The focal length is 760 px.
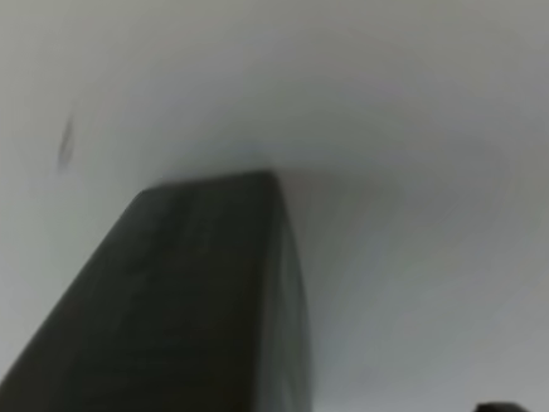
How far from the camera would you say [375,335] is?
0.181 m

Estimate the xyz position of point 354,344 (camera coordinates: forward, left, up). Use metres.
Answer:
(0.182, -0.019, -0.033)

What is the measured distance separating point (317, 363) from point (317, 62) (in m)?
0.072

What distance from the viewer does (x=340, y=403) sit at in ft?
0.617

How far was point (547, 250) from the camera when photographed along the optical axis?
0.559ft

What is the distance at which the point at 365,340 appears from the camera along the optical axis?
0.595 ft

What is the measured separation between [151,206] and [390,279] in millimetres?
57

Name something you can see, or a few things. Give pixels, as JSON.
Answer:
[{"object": "bottle", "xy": [181, 339]}]

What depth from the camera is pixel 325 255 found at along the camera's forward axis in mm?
174

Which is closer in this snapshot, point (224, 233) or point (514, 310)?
point (224, 233)

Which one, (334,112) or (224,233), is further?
(334,112)

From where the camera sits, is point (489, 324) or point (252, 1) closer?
point (252, 1)

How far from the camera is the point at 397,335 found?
180mm

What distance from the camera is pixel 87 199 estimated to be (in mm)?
174

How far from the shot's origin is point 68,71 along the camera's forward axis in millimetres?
164

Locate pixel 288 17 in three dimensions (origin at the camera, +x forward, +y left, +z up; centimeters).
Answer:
(15.7, -0.3, 3.8)

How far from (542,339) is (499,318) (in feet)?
0.037

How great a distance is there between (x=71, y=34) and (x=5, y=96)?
0.021 meters
